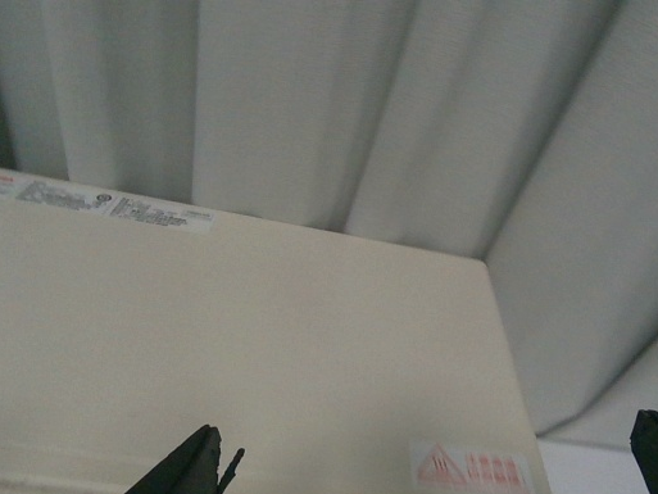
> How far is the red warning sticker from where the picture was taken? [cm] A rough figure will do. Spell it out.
twenty-two centimetres
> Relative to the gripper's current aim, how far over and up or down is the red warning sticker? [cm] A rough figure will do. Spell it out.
right: four centimetres / down: ten centimetres
